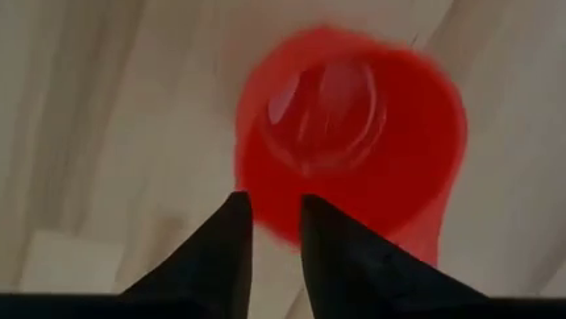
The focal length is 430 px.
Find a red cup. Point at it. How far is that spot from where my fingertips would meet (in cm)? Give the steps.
Where the fingertips would meet: at (283, 219), depth ≈ 11.0 cm
Red cup: at (350, 120), depth ≈ 17.3 cm
Ahead = object depth - fingertip depth = 17.3 - 11.0 = 6.3 cm
Right of the fingertips ≈ 3.3 cm
Down from the fingertips ≈ -2.9 cm
Total distance = √(ahead² + right² + down²) = √(6.3² + 3.3² + (-2.9)²) = 7.7 cm
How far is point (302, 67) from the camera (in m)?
0.155
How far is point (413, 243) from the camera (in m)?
0.160
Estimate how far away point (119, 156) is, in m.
0.176
